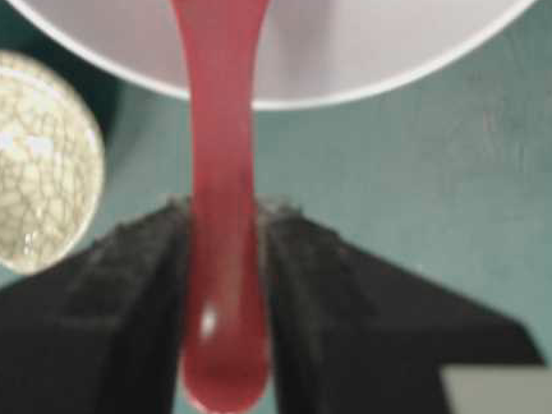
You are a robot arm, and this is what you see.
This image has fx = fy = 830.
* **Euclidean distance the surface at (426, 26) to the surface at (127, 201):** 15 cm
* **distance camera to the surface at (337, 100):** 20 cm
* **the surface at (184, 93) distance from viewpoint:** 20 cm
